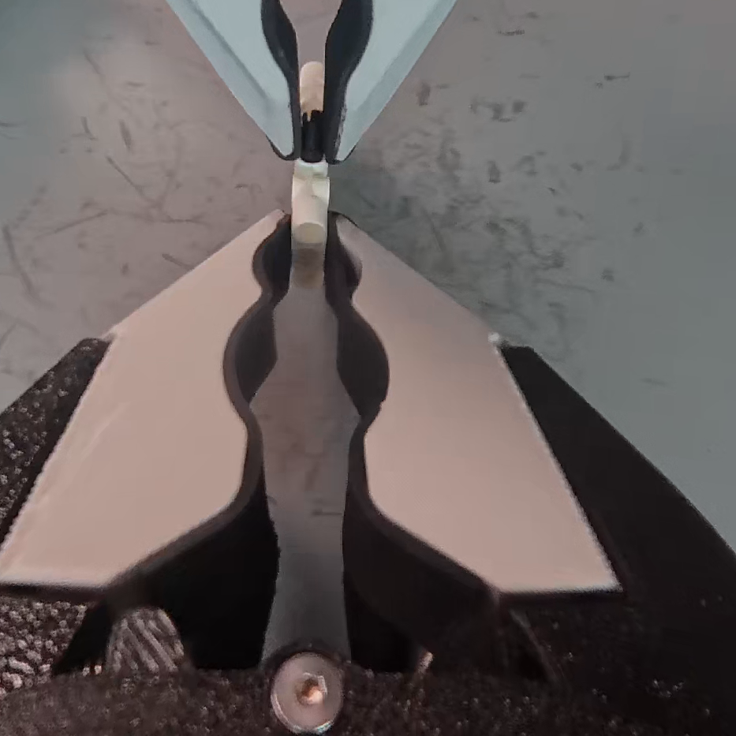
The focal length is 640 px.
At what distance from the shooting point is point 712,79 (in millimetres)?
187

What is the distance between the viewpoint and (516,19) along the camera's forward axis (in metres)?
0.184

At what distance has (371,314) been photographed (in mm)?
102

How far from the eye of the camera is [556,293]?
6.83 inches

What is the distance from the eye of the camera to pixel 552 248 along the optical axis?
0.175 m

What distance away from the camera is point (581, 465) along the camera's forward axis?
0.081 meters

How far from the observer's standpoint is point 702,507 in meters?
0.169

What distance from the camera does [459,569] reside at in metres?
0.070
